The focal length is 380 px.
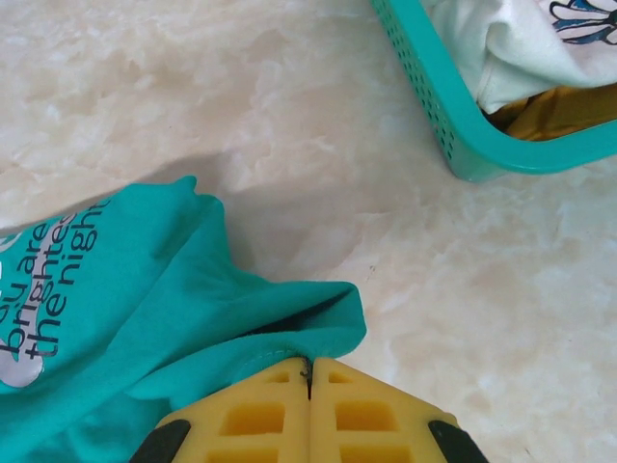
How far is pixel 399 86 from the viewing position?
282 millimetres

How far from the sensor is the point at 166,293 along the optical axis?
21.5 cm

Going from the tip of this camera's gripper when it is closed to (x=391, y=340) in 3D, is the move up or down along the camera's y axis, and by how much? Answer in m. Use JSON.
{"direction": "down", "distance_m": 0.029}

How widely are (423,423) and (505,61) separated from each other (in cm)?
16.5

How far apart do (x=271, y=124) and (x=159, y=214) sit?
0.347ft

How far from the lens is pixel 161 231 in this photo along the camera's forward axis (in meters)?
0.240

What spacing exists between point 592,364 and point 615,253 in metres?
0.071

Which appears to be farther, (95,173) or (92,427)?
(95,173)

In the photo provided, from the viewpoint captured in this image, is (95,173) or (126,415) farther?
(95,173)

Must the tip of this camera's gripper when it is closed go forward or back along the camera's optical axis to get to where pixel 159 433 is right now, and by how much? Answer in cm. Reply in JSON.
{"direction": "back", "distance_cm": 3.3}

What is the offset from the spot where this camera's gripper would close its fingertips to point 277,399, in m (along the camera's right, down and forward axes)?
(-0.007, -0.004, -0.022)

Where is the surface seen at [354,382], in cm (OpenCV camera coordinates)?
(0.9, 3.0, 7.7)

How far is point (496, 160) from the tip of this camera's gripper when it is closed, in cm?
11.3

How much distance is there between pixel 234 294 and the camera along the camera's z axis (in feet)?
0.754

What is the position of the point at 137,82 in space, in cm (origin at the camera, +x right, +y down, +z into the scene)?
(-14.1, -12.6, 30.9)

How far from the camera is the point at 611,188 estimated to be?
244 millimetres

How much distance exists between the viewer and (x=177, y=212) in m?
0.244

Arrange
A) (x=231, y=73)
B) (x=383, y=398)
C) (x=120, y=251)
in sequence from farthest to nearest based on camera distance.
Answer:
1. (x=231, y=73)
2. (x=120, y=251)
3. (x=383, y=398)

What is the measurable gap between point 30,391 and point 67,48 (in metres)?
0.280

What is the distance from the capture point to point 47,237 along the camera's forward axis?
0.242 meters

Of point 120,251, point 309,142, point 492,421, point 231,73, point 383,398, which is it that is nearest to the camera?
point 383,398

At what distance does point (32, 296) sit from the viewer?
233 millimetres

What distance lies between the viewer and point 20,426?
205 mm

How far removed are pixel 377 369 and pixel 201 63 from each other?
268 millimetres

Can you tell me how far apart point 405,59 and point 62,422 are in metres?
0.308

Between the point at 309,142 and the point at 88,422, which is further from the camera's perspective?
the point at 309,142

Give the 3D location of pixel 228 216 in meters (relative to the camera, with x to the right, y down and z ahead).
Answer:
(-0.056, -0.013, 0.267)
